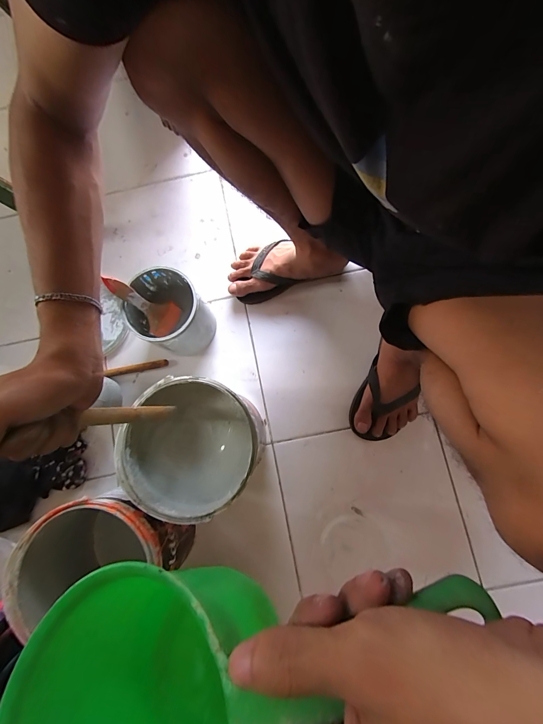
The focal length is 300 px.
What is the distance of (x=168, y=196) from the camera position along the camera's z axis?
652mm

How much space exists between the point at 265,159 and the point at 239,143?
0.03m

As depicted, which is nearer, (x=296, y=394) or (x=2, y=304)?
(x=296, y=394)

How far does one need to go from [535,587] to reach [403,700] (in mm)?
620

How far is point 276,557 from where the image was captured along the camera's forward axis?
52.8cm

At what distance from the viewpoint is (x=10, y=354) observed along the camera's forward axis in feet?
2.14

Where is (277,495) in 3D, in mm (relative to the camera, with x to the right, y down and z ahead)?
(11, 239, 539)

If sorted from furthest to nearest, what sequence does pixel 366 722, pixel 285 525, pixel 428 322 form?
pixel 285 525 → pixel 428 322 → pixel 366 722

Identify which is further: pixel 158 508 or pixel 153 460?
pixel 153 460

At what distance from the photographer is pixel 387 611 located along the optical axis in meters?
0.12

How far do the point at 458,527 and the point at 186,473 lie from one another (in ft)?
1.53

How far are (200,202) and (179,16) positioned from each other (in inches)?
18.64

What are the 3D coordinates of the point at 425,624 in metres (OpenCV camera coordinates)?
(0.055, 0.094, 0.108)

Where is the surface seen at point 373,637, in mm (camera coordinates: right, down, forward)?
(36, 98, 106)

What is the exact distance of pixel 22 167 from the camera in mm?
250

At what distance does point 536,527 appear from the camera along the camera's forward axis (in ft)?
0.57

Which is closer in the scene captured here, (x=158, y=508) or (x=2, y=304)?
(x=158, y=508)

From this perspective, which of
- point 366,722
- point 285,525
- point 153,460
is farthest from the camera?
point 285,525

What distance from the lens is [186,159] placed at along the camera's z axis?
0.65m

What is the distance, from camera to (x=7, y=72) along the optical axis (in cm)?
68.9

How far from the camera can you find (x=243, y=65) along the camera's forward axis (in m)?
0.21

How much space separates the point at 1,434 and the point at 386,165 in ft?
1.09

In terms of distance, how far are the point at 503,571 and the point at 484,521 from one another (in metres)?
0.07
